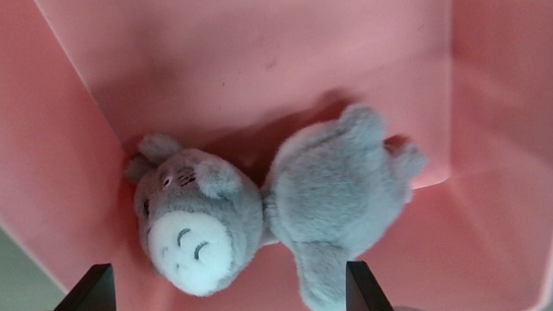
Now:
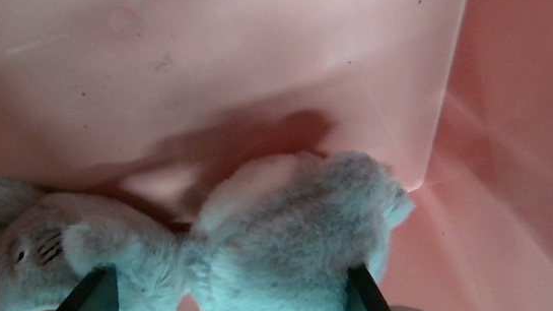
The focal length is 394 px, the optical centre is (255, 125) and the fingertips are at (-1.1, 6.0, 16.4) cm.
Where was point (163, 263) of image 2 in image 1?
[254, 204]
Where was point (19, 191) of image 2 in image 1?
[169, 142]
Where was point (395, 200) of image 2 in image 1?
[410, 155]
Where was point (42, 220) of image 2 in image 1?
[182, 160]
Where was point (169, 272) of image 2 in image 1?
[257, 211]
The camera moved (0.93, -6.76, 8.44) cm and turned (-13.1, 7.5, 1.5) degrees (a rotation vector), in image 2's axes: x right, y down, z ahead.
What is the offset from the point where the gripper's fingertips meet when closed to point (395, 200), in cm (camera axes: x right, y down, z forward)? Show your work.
Match in image 1: (410, 155)
Lens distortion: small
Without the rotation = (410, 155) rotated by (13.1, -7.5, -1.5) degrees = (354, 62)
Disparity in y = 62 - 200 = -138 px
Pixels from centre = 62 - 125 = -63 px
Depth = (focal length * move down - pixels from centre * move ahead) / disparity = (394 * (-6.76) - (-63) * 8.44) / (-138) = (-2663.44 - (-531.72)) / (-138) = -2131.72 / (-138) = 15.4 cm
Right of the camera = (x - centre x) * depth / focal length = (395 - 255) * 15.4 / 394 = 5.5 cm
Down from the camera = (y - centre y) * depth / focal length = (200 - 125) * 15.4 / 394 = 2.9 cm
Offset = (right, down, depth) - fingertips = (5.5, 2.9, 15.4) - (-1.1, 6.0, 16.4) = (6.6, -3.1, -1.0) cm
Between the fingers? no
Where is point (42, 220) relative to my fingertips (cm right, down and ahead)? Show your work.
Match in image 1: (182, 160)
Lens distortion: small
Without the rotation = (182, 160) rotated by (13.1, -7.5, -1.5) degrees = (126, 72)
Disparity in y = 72 - 220 = -148 px
Pixels from centre = 72 - 125 = -53 px
Depth = (focal length * move down - pixels from centre * move ahead) / disparity = (394 * (-6.76) - (-53) * 8.44) / (-148) = (-2663.44 - (-447.32)) / (-148) = -2216.12 / (-148) = 15.0 cm
Right of the camera = (x - centre x) * depth / focal length = (42 - 255) * 15.0 / 394 = -8.1 cm
Down from the camera = (y - centre y) * depth / focal length = (220 - 125) * 15.0 / 394 = 3.6 cm
Offset = (right, down, depth) - fingertips = (-8.1, 3.6, 15.0) - (-1.1, 6.0, 16.4) = (-7.0, -2.4, -1.4) cm
Between the fingers? no
